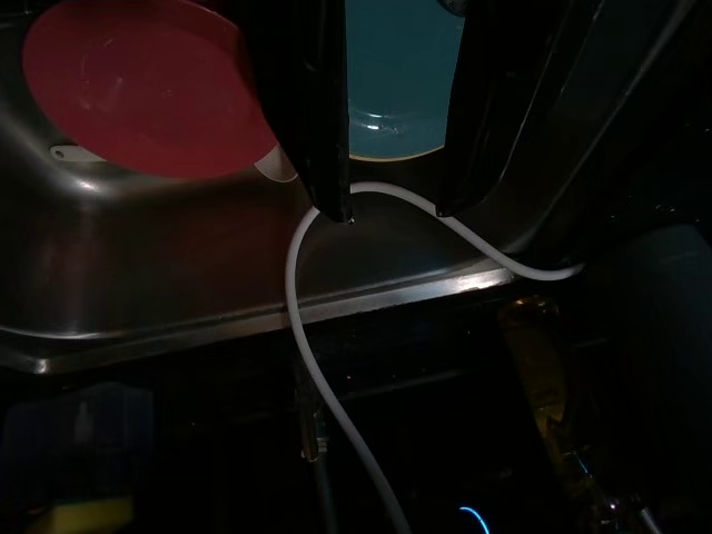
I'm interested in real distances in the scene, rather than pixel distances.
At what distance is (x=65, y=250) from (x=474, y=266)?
0.414 metres

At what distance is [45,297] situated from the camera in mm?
403

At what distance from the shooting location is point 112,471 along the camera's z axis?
42.1 cm

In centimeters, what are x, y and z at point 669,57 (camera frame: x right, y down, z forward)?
(17.7, -12.5, 25.0)

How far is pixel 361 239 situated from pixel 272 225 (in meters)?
0.101

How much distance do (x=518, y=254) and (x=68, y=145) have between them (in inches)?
18.18

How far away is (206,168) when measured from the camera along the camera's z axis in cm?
46.9

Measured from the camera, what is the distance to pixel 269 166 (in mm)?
495

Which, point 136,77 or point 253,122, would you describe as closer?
point 136,77

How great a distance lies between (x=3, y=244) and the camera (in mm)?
380

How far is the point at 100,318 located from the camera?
1.407 ft

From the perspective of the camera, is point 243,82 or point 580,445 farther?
point 580,445

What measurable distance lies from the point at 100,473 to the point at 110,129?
32.3 centimetres

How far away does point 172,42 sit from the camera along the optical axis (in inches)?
13.86

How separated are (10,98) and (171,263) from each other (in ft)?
0.636

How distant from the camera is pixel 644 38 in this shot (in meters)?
0.255

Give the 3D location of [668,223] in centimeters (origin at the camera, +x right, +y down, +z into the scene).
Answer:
(27.9, -4.8, 39.5)

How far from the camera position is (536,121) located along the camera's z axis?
0.239 ft

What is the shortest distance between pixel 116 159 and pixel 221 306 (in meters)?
0.179

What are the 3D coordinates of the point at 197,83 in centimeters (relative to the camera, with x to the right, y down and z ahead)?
(-14.2, -17.1, 38.9)

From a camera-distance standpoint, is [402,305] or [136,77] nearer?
[136,77]
